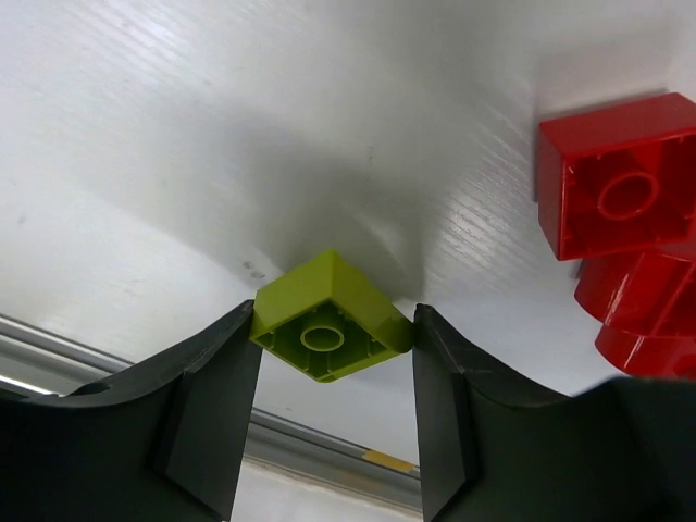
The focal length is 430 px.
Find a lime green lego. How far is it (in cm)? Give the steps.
Location: (322, 318)
Opposite edges: (277, 279), (369, 366)
Size in the image = sqrt((369 - 277)^2 + (366 - 279)^2) = 127 px
Actual size ≈ 4.1 cm
Distance = focal length * actual size / size in the image = 430 * 4.1 / 127 = 13.9 cm
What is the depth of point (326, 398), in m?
0.202
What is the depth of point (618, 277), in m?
0.125
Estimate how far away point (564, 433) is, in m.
0.044
